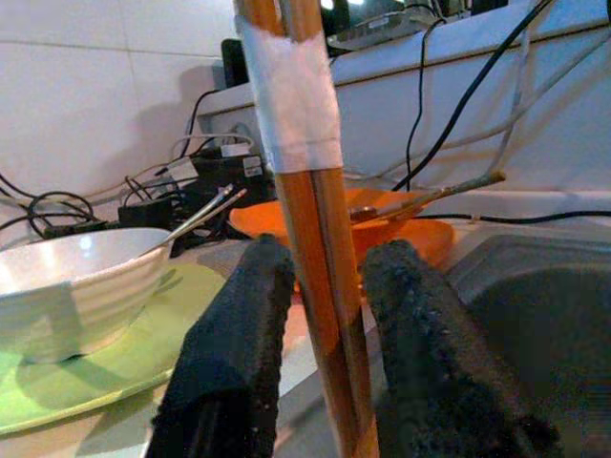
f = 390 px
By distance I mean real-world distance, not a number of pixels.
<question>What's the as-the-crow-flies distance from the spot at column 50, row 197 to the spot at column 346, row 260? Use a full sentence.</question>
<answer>The direct distance between the spot at column 50, row 197 and the spot at column 346, row 260 works out to 0.695 m.</answer>
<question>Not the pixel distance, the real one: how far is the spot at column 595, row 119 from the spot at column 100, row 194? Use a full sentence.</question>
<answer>The spot at column 100, row 194 lies at a distance from the spot at column 595, row 119 of about 0.742 m.</answer>
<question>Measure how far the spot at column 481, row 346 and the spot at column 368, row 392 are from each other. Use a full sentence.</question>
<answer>The real-world distance between the spot at column 481, row 346 and the spot at column 368, row 392 is approximately 0.060 m.</answer>
